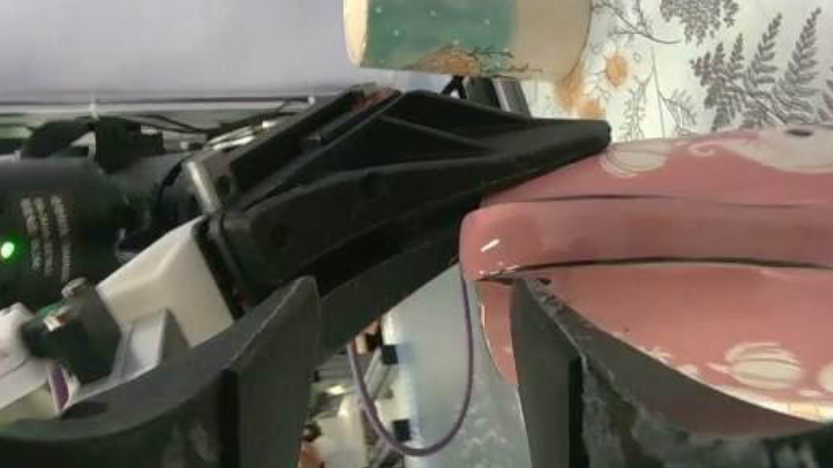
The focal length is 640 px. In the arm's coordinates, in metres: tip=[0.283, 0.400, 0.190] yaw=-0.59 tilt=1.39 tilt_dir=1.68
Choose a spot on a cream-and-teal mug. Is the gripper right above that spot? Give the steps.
Cream-and-teal mug: pixel (493, 8)
Spot straight below the gripper: (671, 278)
Offset right in the picture ~ -0.205 m
Offset up in the picture ~ 0.134 m
Picture right, in the arm's axes = (cos(yaw), sin(yaw)) = (cos(-0.59), sin(-0.59)) = (0.831, -0.556)
Picture up, in the arm's axes = (-sin(yaw), cos(yaw)) = (0.556, 0.831)
Move = offset right * picture right + offset up * picture up = -0.205 * (0.831, -0.556) + 0.134 * (0.556, 0.831) = (-0.096, 0.225) m
Target = tip + move = (0.283, 0.400) + (-0.096, 0.225) = (0.187, 0.625) m
Distance to move = sqrt((-0.096)**2 + 0.225**2) = 0.245 m
Lined up (within 0.02 m)? 0.245 >= 0.02, so no
